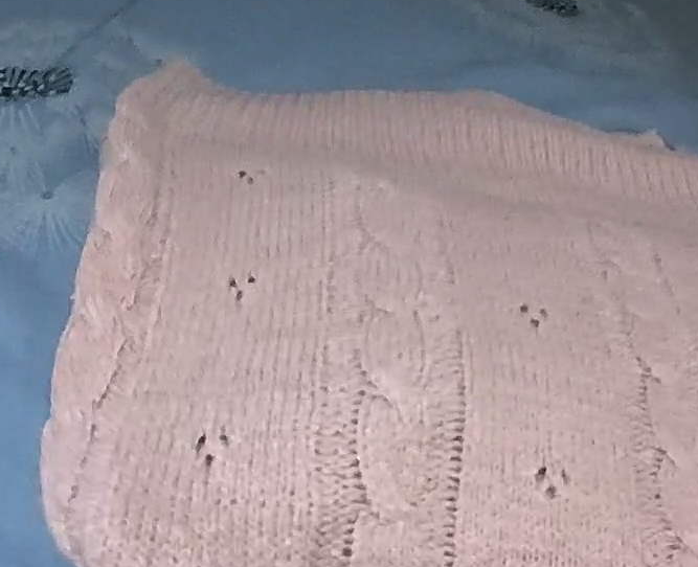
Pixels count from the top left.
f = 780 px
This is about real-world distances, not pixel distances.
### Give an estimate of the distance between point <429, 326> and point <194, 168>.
About 3.5 in apart.

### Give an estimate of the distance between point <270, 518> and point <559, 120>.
About 9.7 in apart.

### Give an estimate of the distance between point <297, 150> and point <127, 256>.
About 3.2 in apart.

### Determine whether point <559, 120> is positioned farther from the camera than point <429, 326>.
Yes

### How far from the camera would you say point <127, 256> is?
I'd say 7.8 in.

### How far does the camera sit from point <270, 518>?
5.8 in from the camera.

